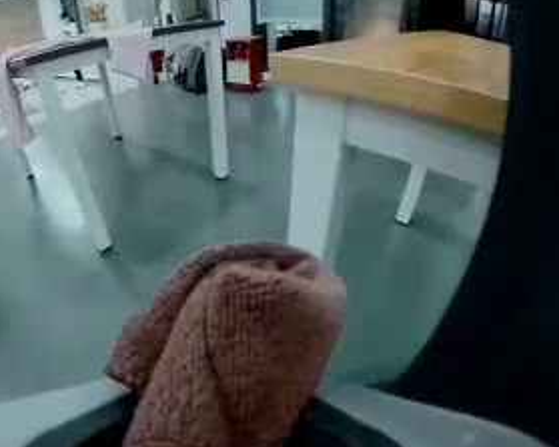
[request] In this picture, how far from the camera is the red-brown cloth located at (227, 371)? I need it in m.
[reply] 0.073 meters
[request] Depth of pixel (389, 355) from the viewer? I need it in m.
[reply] 0.809 meters
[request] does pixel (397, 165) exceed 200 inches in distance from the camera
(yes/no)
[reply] no
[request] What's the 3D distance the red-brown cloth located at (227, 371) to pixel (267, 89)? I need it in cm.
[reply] 320.1 centimeters
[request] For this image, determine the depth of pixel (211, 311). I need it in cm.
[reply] 7.8 centimeters
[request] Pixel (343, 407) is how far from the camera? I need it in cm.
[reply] 7.7 centimeters
